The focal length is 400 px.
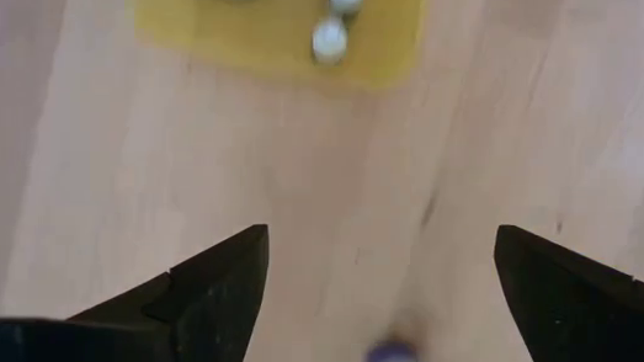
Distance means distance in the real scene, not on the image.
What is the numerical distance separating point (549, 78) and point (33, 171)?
31.0 centimetres

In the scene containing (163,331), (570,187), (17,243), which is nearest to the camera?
(163,331)

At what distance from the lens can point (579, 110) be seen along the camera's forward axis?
0.25 metres

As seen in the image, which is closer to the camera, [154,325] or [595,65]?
[154,325]

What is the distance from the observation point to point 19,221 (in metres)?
0.23

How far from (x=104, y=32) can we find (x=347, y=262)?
7.58 inches

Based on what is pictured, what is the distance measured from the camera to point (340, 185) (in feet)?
0.80

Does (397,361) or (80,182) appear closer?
(80,182)

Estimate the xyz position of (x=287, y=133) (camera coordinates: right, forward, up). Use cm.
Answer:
(-2.0, 23.6, 2.8)

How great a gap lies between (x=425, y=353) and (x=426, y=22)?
0.21 m

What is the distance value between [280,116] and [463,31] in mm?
123

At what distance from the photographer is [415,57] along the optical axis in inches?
9.33

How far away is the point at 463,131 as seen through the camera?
0.24 meters

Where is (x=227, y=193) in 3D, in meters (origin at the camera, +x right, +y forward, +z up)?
(-0.056, 0.238, -0.008)

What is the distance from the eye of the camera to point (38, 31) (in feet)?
0.72

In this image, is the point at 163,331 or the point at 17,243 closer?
the point at 163,331

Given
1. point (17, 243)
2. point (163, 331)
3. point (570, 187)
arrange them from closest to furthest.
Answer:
point (163, 331)
point (17, 243)
point (570, 187)

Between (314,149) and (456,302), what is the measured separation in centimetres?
13.5

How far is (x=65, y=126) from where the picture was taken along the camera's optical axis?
0.736 ft

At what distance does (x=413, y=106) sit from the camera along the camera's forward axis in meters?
0.24

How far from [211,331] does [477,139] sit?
216 millimetres

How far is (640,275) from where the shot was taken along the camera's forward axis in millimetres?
264

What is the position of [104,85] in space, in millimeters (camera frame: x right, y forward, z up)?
(-122, 224, 53)
